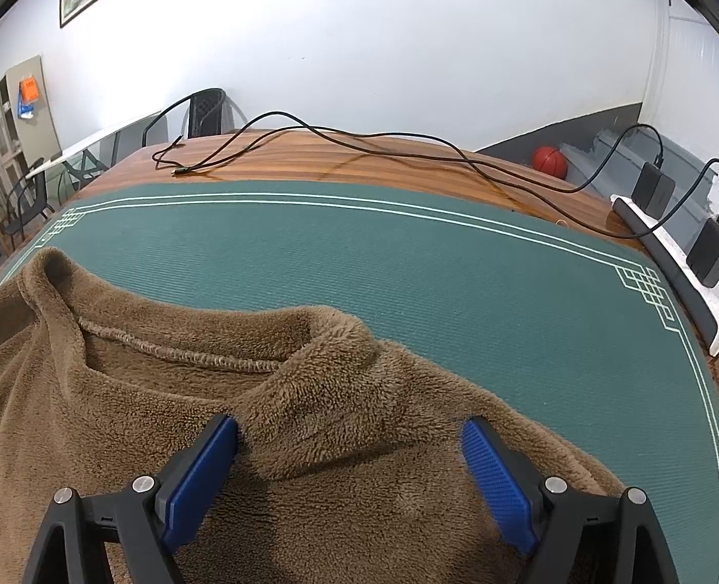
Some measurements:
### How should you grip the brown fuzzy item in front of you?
Pinch a fold of fabric gently

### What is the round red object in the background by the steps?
A ball

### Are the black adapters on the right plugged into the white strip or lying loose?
Plugged in

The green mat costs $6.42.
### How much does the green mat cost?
$6.42

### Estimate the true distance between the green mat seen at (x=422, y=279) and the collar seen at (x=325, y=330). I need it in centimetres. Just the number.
9.3

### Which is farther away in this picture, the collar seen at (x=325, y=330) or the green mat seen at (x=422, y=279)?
green mat

